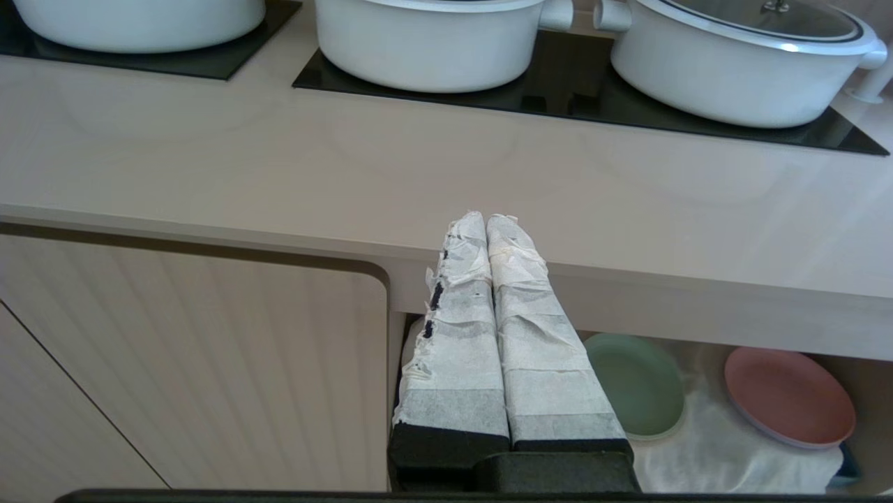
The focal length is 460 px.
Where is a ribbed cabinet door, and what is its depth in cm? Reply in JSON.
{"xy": [195, 362], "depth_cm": 52.5}
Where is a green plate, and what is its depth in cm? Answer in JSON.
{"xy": [638, 384], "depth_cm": 79.5}
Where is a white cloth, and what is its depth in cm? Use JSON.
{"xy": [719, 454], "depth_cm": 73.6}
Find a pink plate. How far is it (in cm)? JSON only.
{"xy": [788, 395], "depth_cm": 79.7}
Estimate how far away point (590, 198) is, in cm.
46.6
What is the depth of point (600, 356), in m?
0.817
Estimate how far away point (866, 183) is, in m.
0.549
